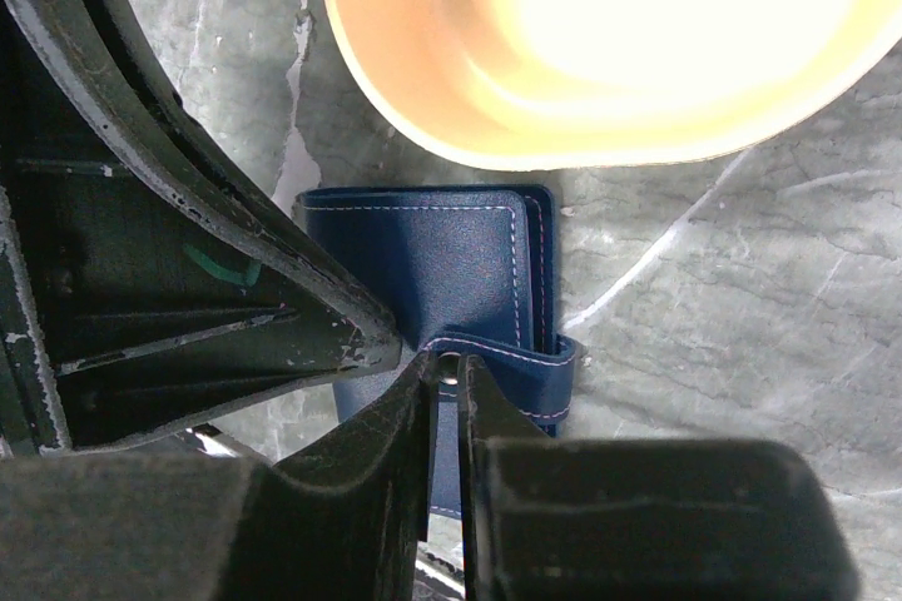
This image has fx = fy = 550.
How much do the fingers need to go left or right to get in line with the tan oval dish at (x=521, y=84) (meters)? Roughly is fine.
Right: 0.02 m.
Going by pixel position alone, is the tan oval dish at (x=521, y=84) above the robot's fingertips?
Yes.
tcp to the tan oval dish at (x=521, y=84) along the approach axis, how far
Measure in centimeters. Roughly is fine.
4 cm.
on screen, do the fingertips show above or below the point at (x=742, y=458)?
Above.
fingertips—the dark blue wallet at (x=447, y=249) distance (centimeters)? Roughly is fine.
3 cm.
